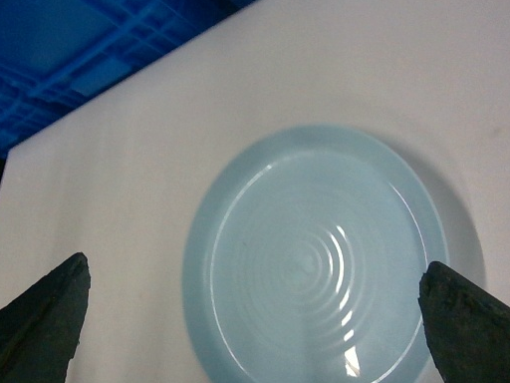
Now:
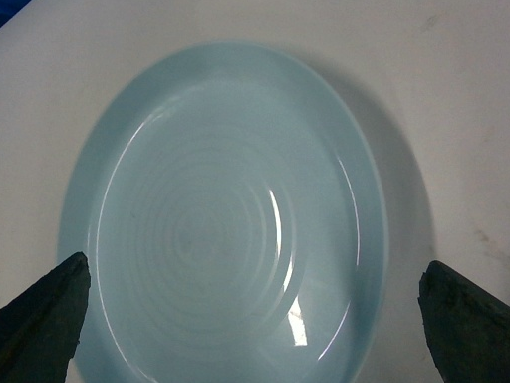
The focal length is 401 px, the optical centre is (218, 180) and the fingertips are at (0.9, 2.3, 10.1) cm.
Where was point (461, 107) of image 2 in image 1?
out of view
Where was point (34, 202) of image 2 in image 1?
[157, 220]
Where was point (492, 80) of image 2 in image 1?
out of view
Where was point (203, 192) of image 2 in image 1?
[303, 233]
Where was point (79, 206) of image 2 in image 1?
[201, 230]
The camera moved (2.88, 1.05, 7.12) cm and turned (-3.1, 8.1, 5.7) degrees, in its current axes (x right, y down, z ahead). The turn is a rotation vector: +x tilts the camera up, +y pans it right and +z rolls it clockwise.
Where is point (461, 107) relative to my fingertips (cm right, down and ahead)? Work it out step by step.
Same point in image 1: out of view, so can't triangulate
Depth ~ 14.0 cm
Right of the camera = (x - centre x) * depth / focal length = (461 - 218) * 14.0 / 401 = 8.5 cm
Down from the camera = (y - centre y) * depth / focal length = (107 - 180) * 14.0 / 401 = -2.5 cm
Offset = (right, down, depth) - fingertips = (8.5, -2.5, 14.0) - (0.9, 2.3, 10.1) = (7.6, -4.8, 3.9) cm
Is that point where the fingertips would close? no
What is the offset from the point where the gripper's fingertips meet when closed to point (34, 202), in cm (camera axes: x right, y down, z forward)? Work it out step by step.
Same point in image 1: (157, 220)
Lens distortion: small
Corrected for the turn = (157, 220) rotated by (3.1, -8.1, -5.7) degrees = (101, 208)
Parallax in x = 101 - 34 = 67 px
Pixels from centre = 101 - 218 = -117 px
Depth = (focal length * move right - pixels from centre * move ahead) / parallax = (401 * 2.88 - (-117) * 7.12) / 67 = (1154.88 - (-833.04)) / 67 = 1987.92 / 67 = 29.7 cm
Right of the camera = (x - centre x) * depth / focal length = (34 - 218) * 29.7 / 401 = -13.6 cm
Down from the camera = (y - centre y) * depth / focal length = (202 - 180) * 29.7 / 401 = 1.6 cm
Offset = (right, down, depth) - fingertips = (-13.6, 1.6, 29.7) - (0.9, 2.3, 10.1) = (-14.5, -0.7, 19.6) cm
Is that point where the fingertips would close? no
